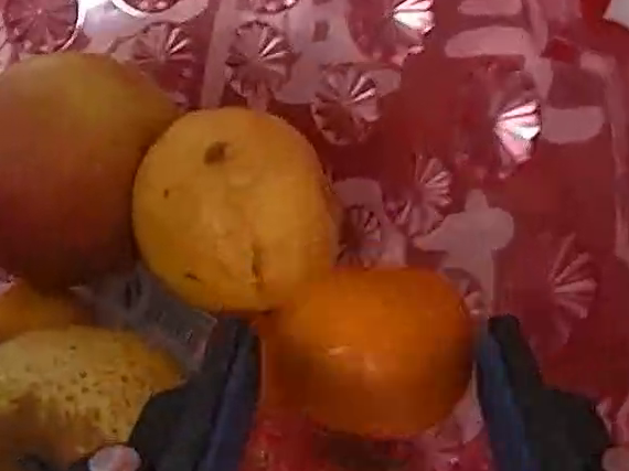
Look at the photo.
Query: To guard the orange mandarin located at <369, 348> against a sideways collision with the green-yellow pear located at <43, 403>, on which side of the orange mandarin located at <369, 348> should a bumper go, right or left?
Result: Left.
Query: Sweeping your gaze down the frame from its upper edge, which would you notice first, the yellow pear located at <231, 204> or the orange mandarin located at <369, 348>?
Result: The yellow pear.
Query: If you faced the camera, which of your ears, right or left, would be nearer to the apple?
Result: Right.
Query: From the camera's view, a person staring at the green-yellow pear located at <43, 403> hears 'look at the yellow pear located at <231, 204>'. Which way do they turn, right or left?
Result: Right.
